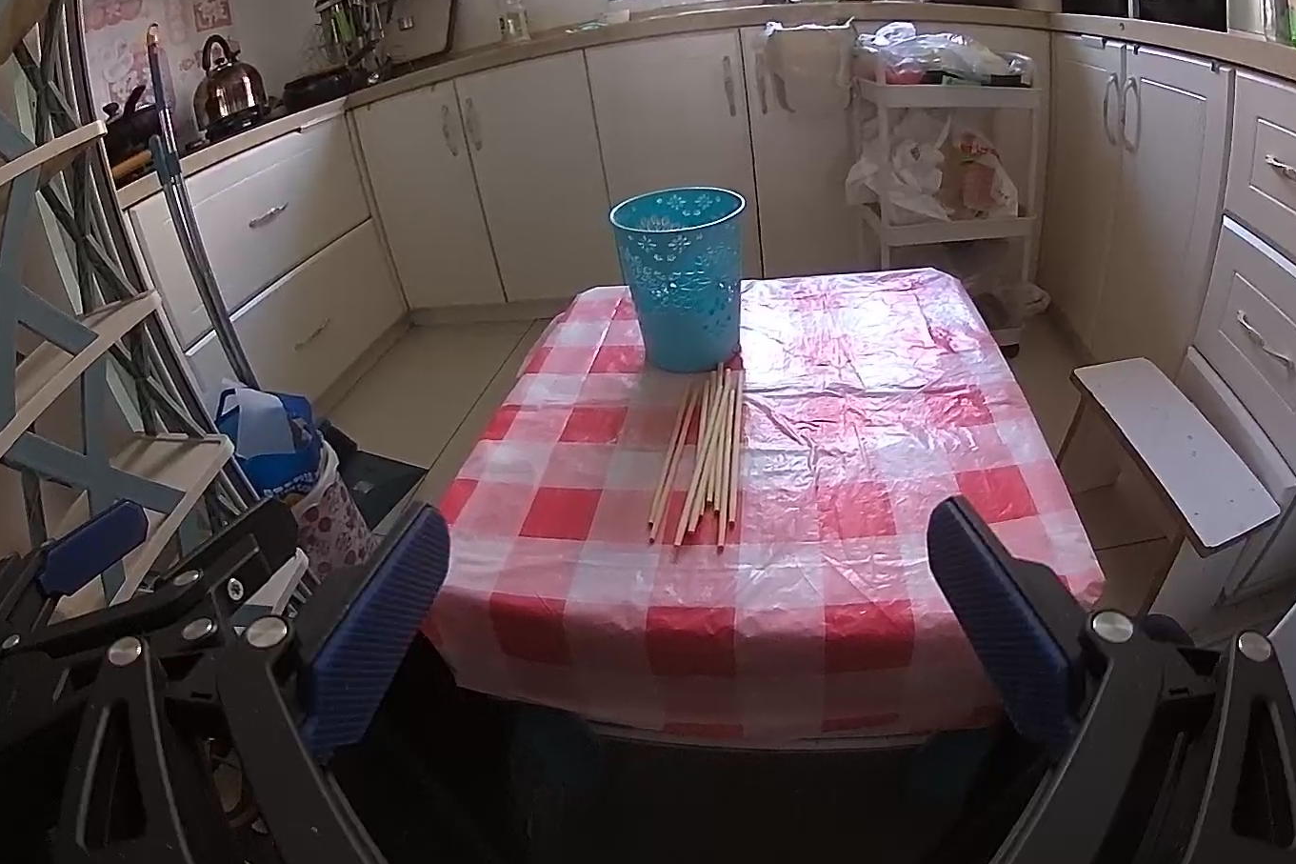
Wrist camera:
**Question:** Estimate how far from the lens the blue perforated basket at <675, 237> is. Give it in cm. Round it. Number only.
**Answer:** 51

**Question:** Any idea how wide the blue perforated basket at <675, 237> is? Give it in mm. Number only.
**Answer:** 109

